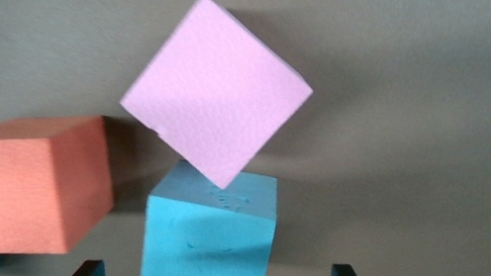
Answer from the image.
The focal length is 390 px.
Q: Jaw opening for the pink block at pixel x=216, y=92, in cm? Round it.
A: 6 cm.
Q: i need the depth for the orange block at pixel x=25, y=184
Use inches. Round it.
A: 7 in.
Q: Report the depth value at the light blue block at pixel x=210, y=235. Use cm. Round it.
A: 18 cm.
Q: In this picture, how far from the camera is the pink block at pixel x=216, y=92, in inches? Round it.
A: 6 in.
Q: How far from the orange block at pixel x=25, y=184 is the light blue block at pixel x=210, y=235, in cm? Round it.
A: 9 cm.
